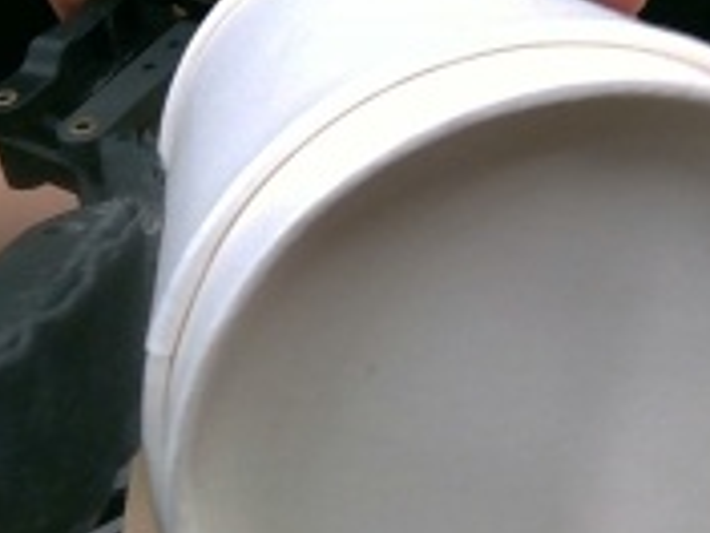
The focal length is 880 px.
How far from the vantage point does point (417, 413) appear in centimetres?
7.3

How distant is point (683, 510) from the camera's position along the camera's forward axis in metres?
0.077

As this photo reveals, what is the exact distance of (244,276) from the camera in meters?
0.063

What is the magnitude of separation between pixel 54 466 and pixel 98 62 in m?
0.140

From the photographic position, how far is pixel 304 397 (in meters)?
0.072

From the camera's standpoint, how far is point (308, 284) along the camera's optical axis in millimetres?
68

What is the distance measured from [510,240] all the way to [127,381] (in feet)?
0.129

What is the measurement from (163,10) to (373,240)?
15.7cm

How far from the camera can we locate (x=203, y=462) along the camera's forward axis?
0.235 feet

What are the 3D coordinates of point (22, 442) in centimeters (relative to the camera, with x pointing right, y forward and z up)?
(-2.5, 7.0, -1.3)

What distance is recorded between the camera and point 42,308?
0.074 m

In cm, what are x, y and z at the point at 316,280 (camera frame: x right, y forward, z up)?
(-0.3, 6.8, -0.1)

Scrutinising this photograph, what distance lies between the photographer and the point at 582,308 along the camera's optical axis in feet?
0.232

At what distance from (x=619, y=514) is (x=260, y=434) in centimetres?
3.2

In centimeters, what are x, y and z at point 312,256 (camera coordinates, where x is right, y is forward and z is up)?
(-0.3, 6.7, 0.1)

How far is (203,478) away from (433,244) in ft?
0.086

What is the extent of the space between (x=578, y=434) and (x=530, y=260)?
0.017m

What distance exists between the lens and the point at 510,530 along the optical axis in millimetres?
77
